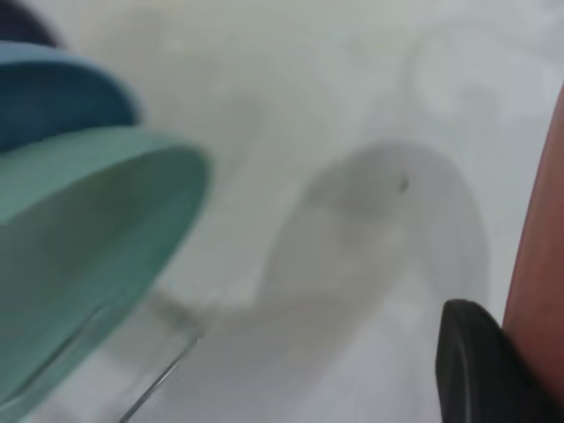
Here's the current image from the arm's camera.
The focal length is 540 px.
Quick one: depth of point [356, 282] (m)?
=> Its depth is about 0.34 meters.
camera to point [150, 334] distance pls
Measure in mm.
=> Maybe 312 millimeters.
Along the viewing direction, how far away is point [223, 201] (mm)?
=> Depth: 334 millimeters.
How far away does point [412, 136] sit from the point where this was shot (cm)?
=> 37 centimeters from the camera.
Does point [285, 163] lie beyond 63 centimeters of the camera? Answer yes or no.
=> no
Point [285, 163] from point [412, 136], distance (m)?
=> Roughly 0.09 meters.
